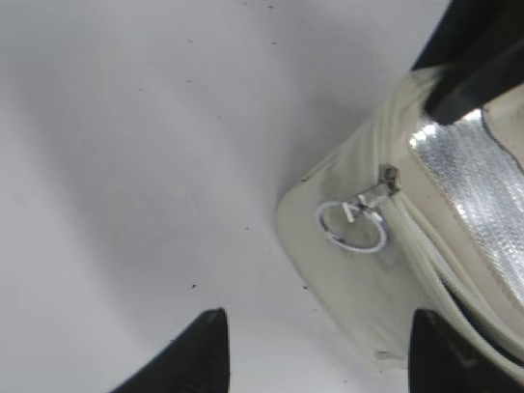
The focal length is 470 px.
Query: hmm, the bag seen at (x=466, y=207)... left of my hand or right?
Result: Right
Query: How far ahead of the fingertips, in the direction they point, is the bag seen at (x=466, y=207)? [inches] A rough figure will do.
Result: About 3 in
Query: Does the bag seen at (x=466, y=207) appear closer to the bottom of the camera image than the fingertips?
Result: No
